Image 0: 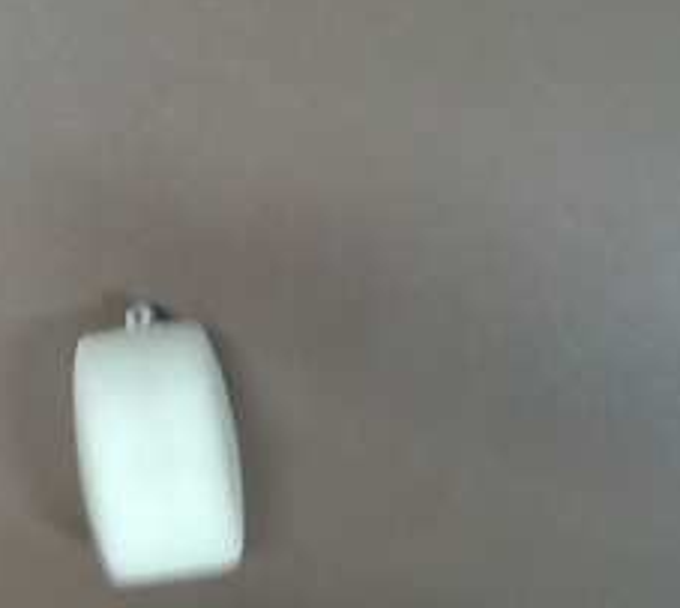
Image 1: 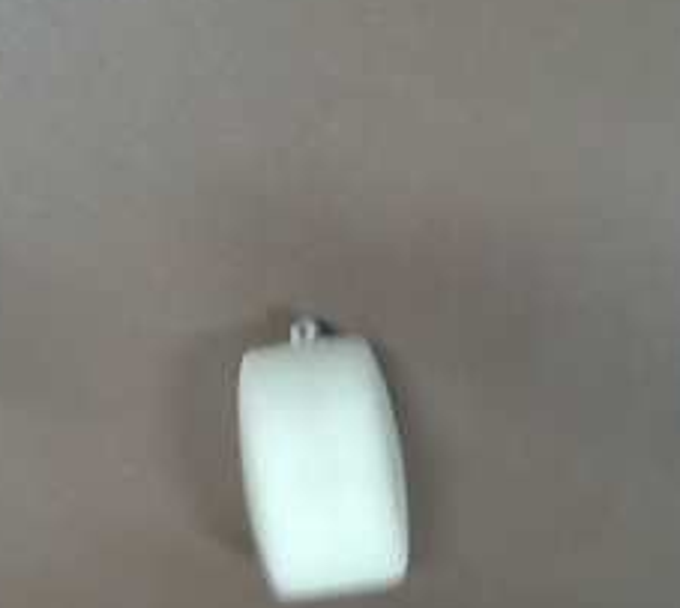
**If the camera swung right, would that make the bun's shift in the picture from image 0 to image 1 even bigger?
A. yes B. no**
B

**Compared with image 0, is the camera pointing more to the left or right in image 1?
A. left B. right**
A

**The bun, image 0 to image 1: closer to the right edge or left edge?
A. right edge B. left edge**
A

